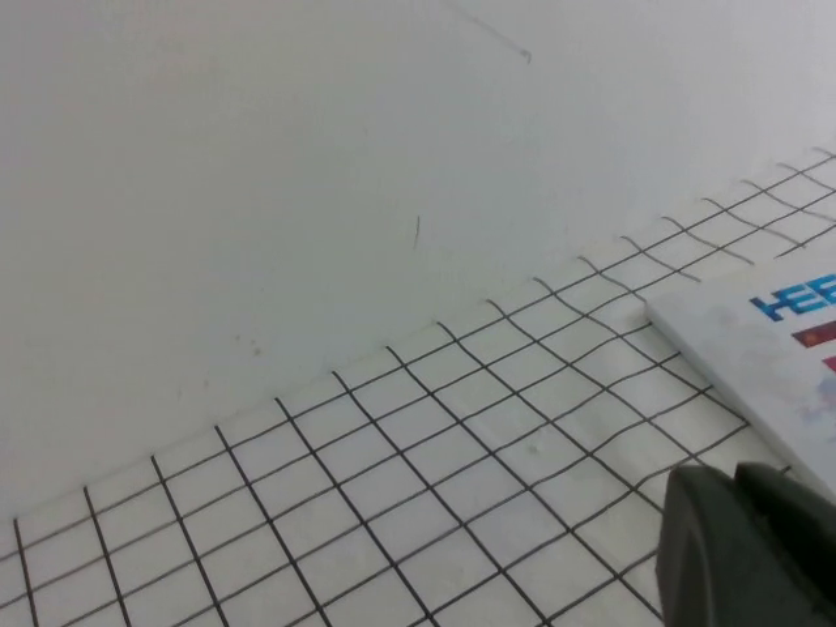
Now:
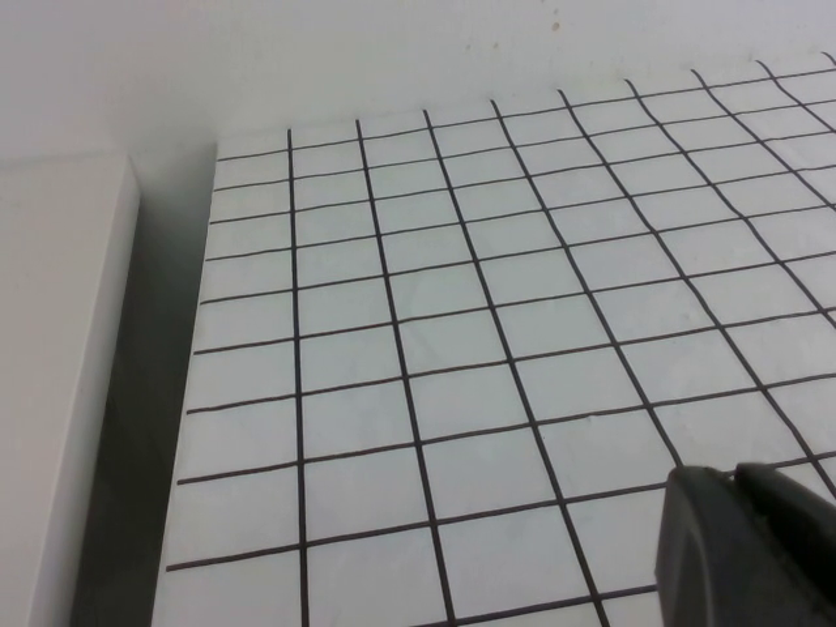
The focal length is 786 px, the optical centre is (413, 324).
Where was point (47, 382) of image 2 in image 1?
out of view
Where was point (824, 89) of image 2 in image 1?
[498, 343]
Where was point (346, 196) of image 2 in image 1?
[92, 603]
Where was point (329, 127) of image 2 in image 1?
[59, 503]
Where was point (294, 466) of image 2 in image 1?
out of view
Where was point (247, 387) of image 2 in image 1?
out of view
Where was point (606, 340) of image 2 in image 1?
out of view
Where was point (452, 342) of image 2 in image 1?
out of view
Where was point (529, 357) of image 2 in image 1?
out of view
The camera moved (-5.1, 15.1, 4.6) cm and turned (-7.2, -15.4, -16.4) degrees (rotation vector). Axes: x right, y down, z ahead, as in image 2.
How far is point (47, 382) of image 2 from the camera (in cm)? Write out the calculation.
Match in image 1: out of view, so can't triangulate
Depth ≈ 40.6 cm
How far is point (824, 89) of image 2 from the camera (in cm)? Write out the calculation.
Match in image 1: (498, 343)
Lens distortion: small
Corrected for the turn = (498, 343) rotated by (7.2, 15.4, 16.4) degrees = (726, 299)
Parallax in y = 299 - 89 = 210 px
Pixels from centre = 299 - 324 = -25 px
Depth = (focal length × move down - pixels from centre × move ahead) / parallax = (786 × 15.1 - (-25) × 4.6) / 210 = (11868.6 - (-115)) / 210 = 11983.6 / 210 = 57.1 cm
